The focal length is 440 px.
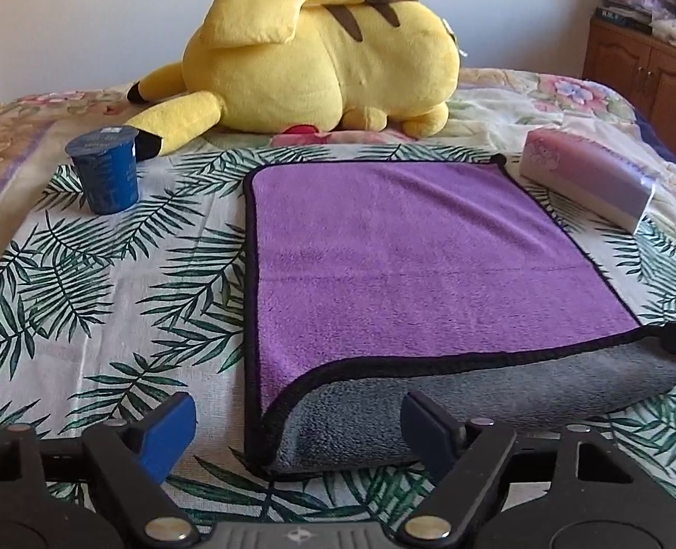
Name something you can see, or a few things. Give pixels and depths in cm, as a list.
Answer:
- big yellow plush toy [313, 61]: 50.2 cm
- tissue pack [591, 178]: 39.7 cm
- purple towel [414, 268]: 30.3 cm
- grey strip [473, 396]: 20.2 cm
- blue cup [104, 173]: 32.2 cm

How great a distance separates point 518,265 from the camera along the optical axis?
1.032ft

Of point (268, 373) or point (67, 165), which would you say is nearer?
point (268, 373)

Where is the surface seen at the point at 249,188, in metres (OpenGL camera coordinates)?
(-0.077, 0.076, -0.377)

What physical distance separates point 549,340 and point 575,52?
179.8 cm

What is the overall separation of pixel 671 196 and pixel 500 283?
490mm

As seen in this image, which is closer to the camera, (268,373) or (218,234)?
(268,373)

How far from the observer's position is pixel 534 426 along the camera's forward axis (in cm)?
19.9

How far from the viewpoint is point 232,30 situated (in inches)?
17.14

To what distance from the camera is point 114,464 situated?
0.071m

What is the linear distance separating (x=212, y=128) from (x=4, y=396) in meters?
0.415

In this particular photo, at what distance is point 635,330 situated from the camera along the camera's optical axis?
251 millimetres

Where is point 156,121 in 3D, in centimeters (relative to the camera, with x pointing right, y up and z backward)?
(-19.7, 17.2, -43.6)

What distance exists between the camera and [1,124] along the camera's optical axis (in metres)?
0.516

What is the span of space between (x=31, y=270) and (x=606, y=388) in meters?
0.403

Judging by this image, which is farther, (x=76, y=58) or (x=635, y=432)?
(x=76, y=58)

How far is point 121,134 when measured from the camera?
33.7 centimetres

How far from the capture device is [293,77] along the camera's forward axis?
49.5 centimetres
